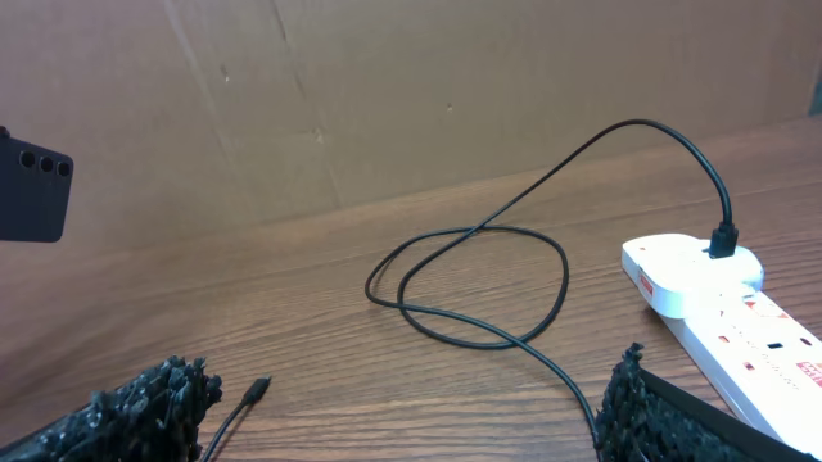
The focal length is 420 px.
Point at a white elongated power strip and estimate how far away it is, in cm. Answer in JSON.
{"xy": [754, 352], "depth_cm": 24.8}
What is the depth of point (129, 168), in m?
0.65
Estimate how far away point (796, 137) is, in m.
0.51
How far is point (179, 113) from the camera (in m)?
0.60
